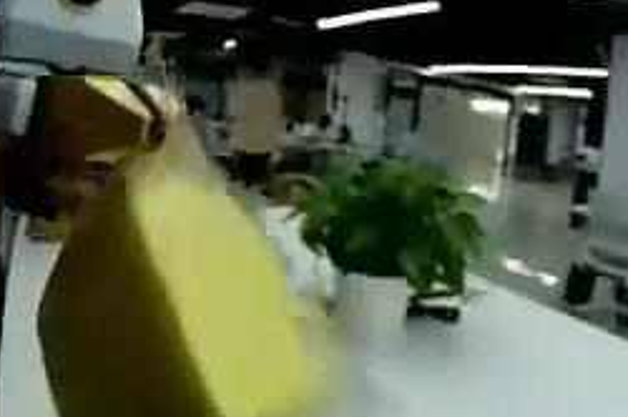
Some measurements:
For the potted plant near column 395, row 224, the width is 11.1in.
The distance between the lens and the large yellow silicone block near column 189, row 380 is 4.1in.
